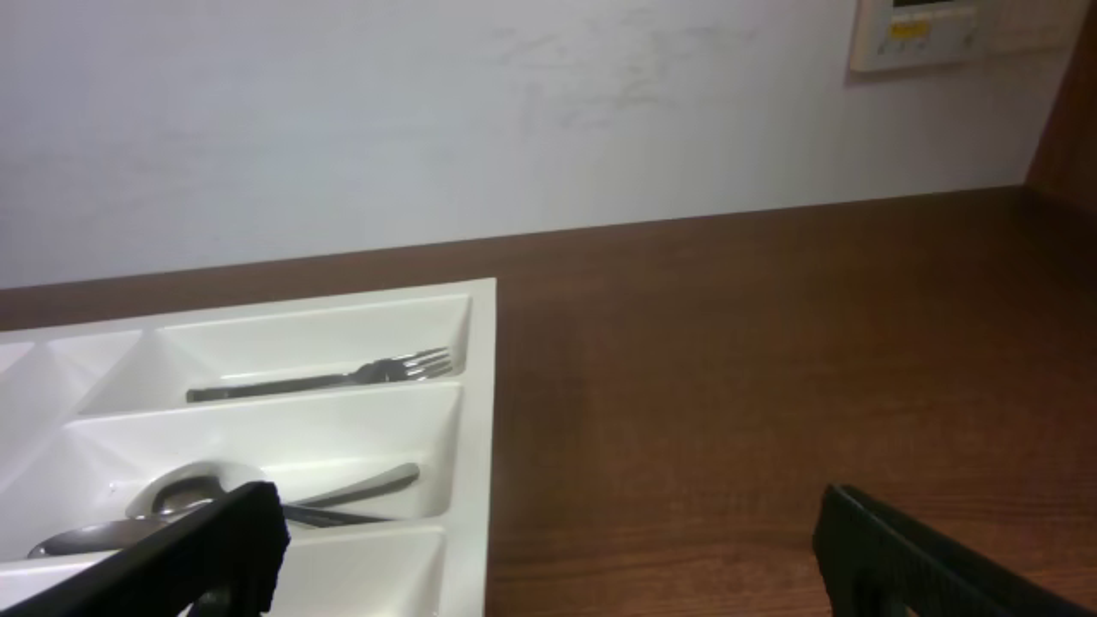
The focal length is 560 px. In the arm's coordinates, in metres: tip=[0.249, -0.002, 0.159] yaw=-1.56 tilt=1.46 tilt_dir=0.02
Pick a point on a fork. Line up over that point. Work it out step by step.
Fork: at (424, 365)
Spot straight below the gripper: below the image
Offset right in the image ≈ -0.107 m
Offset up in the image ≈ 0.276 m
Image right, in the arm's axes = (cos(yaw), sin(yaw)) = (cos(-1.56), sin(-1.56)) = (0.011, -1.000)
Image up, in the arm's axes = (-sin(yaw), cos(yaw)) = (1.000, 0.011)
Move = offset right × image right + offset up × image up = -0.107 × (0.011, -1.000) + 0.276 × (1.000, 0.011) = (0.275, 0.110) m
Goal = tip + move = (0.249, -0.002) + (0.275, 0.110) = (0.524, 0.108) m
Distance to move = √(0.275² + 0.110²) = 0.296 m
Lined up already (within 0.02 m)? 0.296 ≥ 0.02, so no
